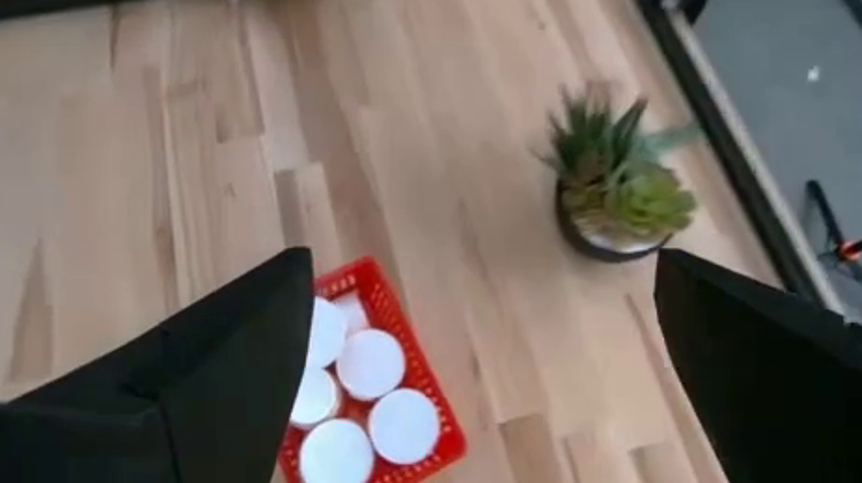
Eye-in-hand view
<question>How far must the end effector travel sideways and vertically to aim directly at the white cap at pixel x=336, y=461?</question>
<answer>left 72 mm / down 249 mm</answer>
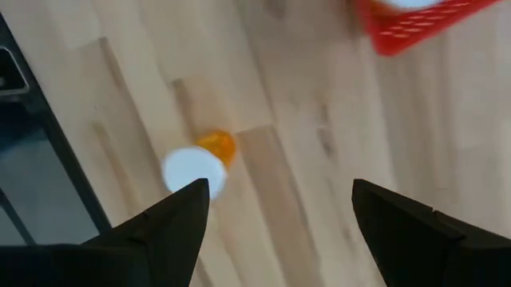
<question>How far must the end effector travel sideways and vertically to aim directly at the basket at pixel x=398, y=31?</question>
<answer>right 71 mm / up 65 mm</answer>
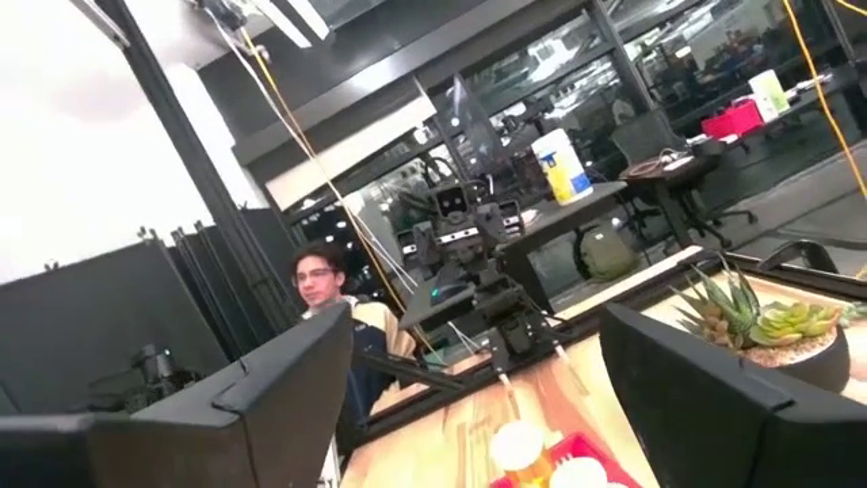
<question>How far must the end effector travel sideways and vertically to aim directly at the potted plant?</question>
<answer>right 292 mm / down 153 mm</answer>
